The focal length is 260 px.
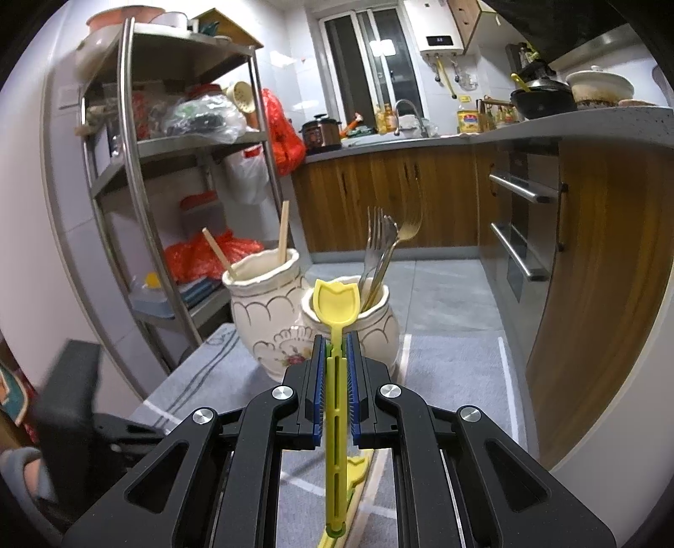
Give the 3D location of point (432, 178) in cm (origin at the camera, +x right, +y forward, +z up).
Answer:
(57.1, 141.4, 60.3)

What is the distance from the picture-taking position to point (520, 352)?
2.237ft

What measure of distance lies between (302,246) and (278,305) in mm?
1655

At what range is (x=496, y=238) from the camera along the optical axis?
3.465 ft

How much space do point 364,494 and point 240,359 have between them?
0.793ft

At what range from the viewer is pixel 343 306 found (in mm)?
143

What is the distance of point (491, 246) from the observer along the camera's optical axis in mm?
1171

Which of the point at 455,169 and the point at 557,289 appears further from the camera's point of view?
the point at 455,169

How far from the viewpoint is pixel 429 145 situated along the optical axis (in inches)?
52.04

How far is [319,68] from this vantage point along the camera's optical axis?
5.339ft

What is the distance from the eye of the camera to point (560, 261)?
1.381ft

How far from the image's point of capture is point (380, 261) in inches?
9.82

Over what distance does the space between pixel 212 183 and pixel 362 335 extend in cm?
108.0

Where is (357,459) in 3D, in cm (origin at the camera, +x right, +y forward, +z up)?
(1.6, 17.7, -14.9)

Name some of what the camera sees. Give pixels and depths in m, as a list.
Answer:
- counter (449,141): 1.262 m
- chopstick jar (263,307): 0.231 m
- steel shelf rack (169,168): 0.792 m
- yellow plastic spoon (337,307): 0.143 m
- grey cloth (455,362): 0.254 m
- fork jar (378,324): 0.218 m

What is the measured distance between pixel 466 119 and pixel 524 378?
5.342 feet

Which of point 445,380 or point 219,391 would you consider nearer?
point 445,380
